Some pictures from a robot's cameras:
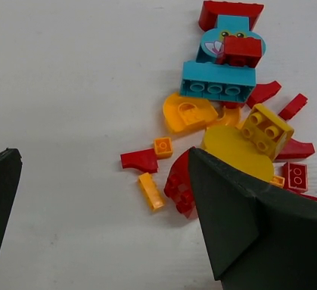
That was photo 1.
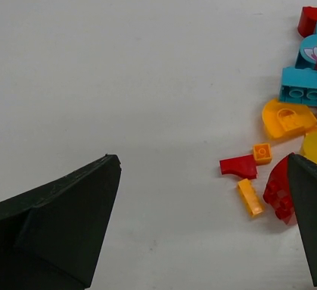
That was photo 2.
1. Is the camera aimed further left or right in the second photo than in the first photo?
Left.
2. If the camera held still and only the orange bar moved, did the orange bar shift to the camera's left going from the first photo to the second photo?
No.
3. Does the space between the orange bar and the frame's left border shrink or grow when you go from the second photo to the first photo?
Shrink.
